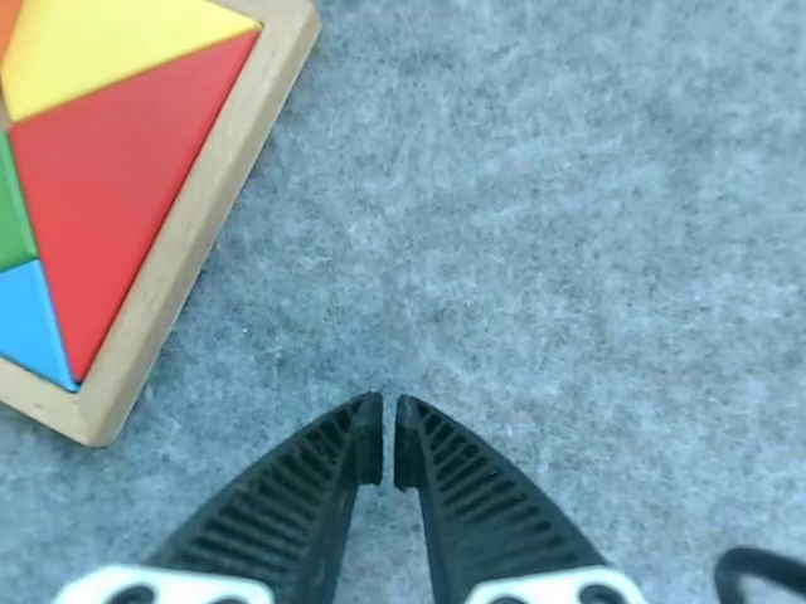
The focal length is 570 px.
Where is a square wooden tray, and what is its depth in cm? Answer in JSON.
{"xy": [91, 415], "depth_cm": 13.3}
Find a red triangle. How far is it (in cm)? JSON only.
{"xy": [105, 160], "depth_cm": 14.0}
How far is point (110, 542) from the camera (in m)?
0.137
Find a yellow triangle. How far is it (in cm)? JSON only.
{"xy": [71, 47], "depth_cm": 14.5}
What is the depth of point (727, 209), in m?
0.139
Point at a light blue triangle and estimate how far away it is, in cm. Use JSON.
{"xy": [32, 345], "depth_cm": 13.5}
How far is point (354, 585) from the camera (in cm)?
13.2
